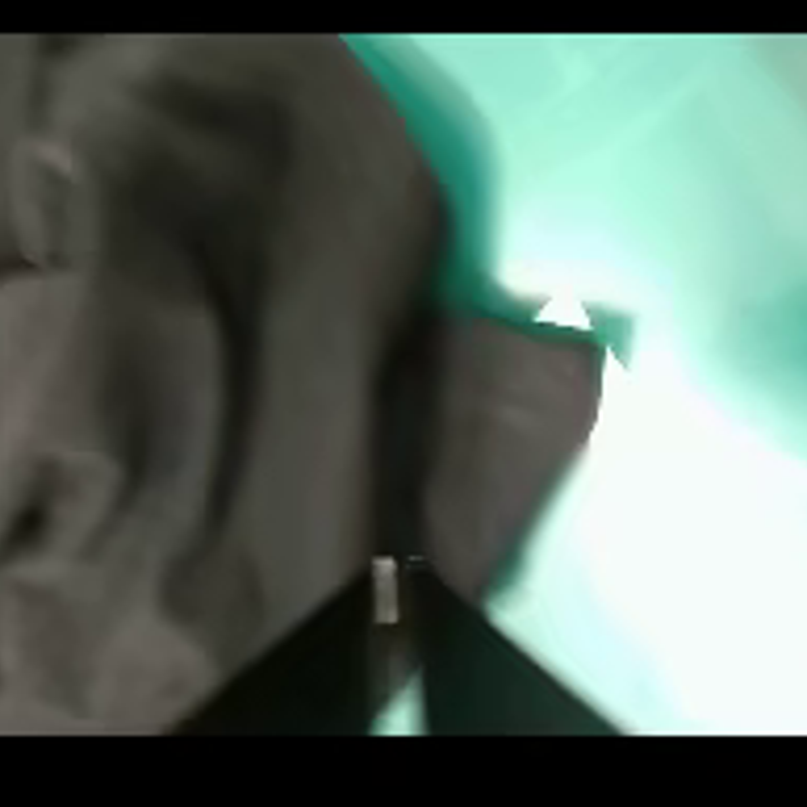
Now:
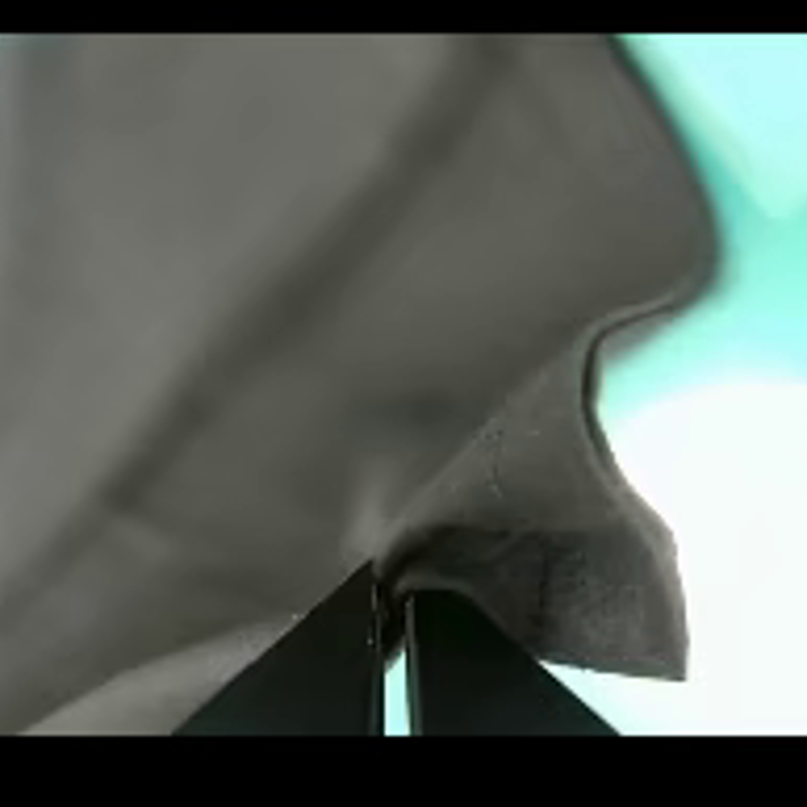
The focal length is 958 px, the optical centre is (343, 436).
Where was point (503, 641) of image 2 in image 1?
on the gripper
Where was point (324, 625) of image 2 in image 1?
on the gripper
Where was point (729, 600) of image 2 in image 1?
out of view
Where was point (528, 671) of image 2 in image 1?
on the gripper
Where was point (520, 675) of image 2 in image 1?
on the gripper
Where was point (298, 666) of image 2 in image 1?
on the gripper
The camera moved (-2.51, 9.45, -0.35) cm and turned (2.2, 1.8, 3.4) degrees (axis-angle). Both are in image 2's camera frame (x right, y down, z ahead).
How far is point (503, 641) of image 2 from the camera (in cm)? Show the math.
Same point in image 1: it moves with the camera, so can't triangulate
Depth by eye ≈ 12.8 cm
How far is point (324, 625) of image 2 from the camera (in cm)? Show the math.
Same point in image 1: it moves with the camera, so can't triangulate
Depth by eye ≈ 13.4 cm
